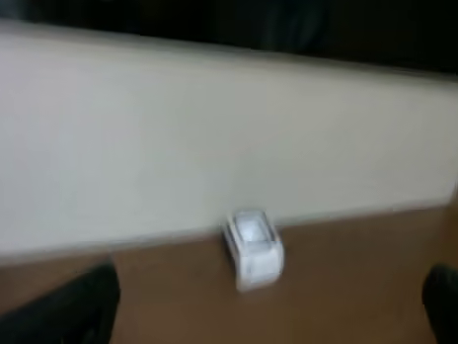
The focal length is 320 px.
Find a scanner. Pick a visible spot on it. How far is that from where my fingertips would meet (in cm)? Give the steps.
Where the fingertips would meet: pixel (266, 280), depth ≈ 9.5 cm
Scanner: pixel (251, 247), depth ≈ 59.5 cm
Forward = object depth − fingertip depth = 59.5 − 9.5 = 50.0 cm
Right of the fingertips ≈ -3.3 cm
Down from the fingertips ≈ 11.6 cm
Total distance = √(forward² + right² + down²) = √(50.0² + (-3.3)² + 11.6²) = 51.4 cm
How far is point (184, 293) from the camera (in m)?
0.56
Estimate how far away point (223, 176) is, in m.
0.66
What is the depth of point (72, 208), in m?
0.55
